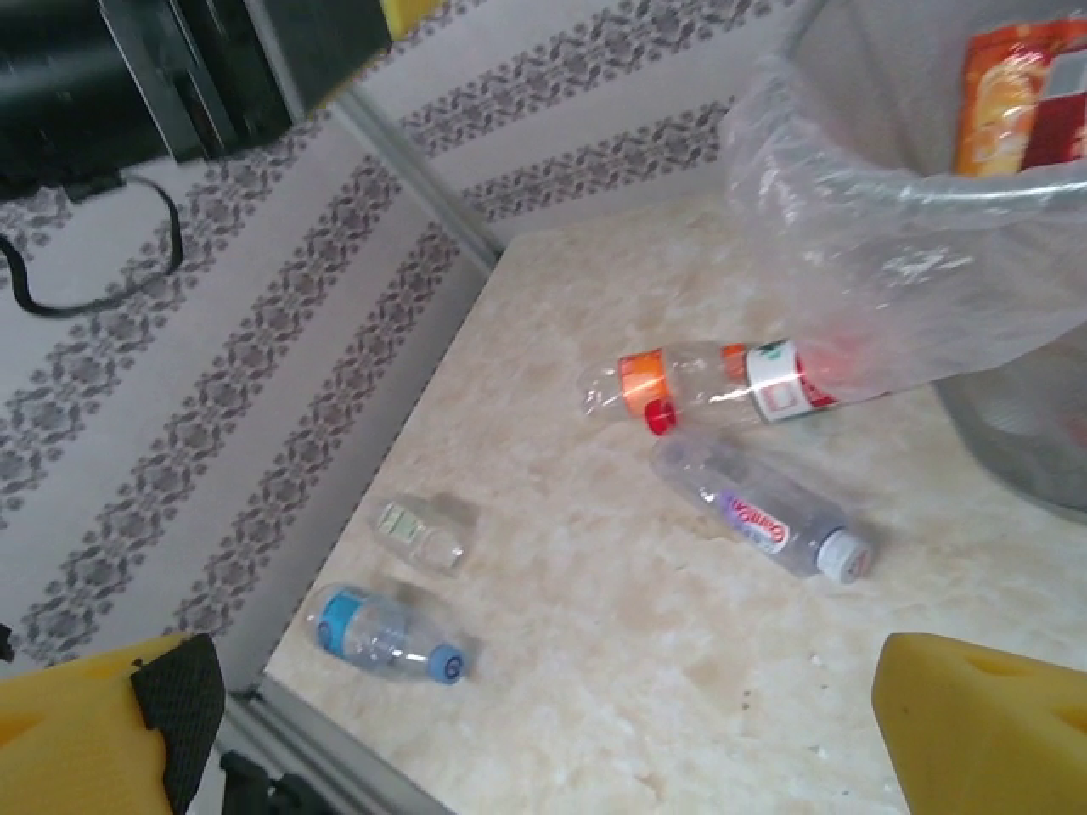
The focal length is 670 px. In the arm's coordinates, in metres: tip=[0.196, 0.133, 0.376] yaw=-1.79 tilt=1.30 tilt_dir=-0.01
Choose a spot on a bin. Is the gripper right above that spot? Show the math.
Bin: at (919, 275)
Where the gripper would land: below the picture
Gap right in the picture ~ 0.085 m
Gap up in the picture ~ 0.169 m
Picture right, in the arm's axes = (cos(yaw), sin(yaw)) = (cos(-1.79), sin(-1.79)) = (-0.217, -0.976)
Picture up, in the arm's axes = (-sin(yaw), cos(yaw)) = (0.976, -0.217)
Move = gap right * picture right + gap up * picture up = 0.085 * (-0.217, -0.976) + 0.169 * (0.976, -0.217) = (0.146, -0.120) m
Goal = tip + move = (0.196, 0.133) + (0.146, -0.120) = (0.342, 0.013) m
Length of the move = sqrt(0.146**2 + (-0.120)**2) = 0.189 m
Lined up (within 0.02 m)? 0.189 >= 0.02, so no
